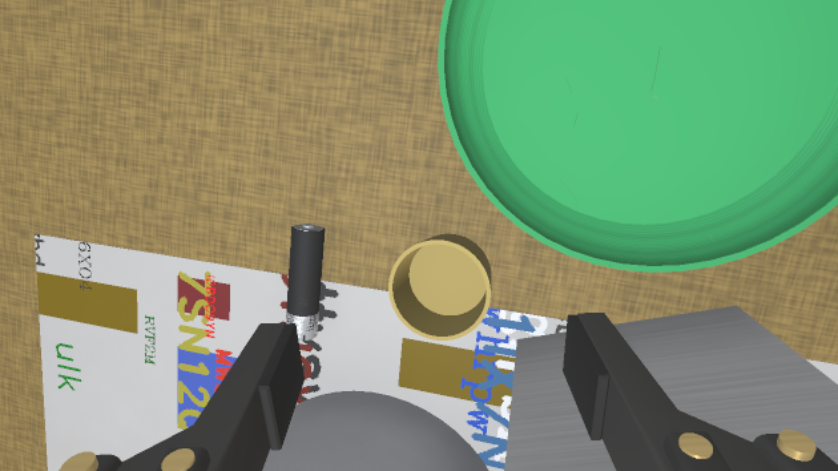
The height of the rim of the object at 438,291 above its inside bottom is 2.0 centimetres.
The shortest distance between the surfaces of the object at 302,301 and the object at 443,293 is 3.7 centimetres.
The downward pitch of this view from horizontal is 73 deg.
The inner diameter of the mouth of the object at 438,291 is 3.6 centimetres.
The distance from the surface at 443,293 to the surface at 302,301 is 6.1 centimetres.
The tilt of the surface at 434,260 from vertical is 90 deg.
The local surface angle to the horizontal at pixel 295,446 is 80 deg.
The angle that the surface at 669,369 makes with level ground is 90 deg.
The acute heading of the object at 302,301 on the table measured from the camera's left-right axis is 84 deg.
